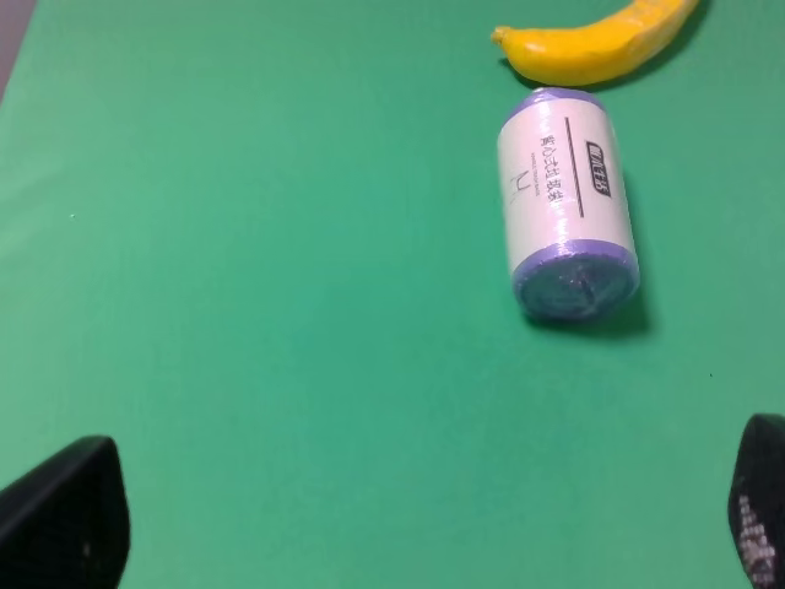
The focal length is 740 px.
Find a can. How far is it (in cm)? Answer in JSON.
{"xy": [567, 209], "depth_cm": 36.7}
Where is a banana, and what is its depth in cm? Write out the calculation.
Location: (600, 34)
Edges: (509, 62), (680, 30)
Apparent span = √((680 − 509)² + (62 − 30)²) = 174 px
True span ≈ 11.8 cm
Distance = focal length × true span ÷ apparent span = 740 × 11.8 ÷ 174 = 50.2 cm
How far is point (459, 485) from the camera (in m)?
0.36
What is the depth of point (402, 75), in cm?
51.3
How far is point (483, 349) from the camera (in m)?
0.40
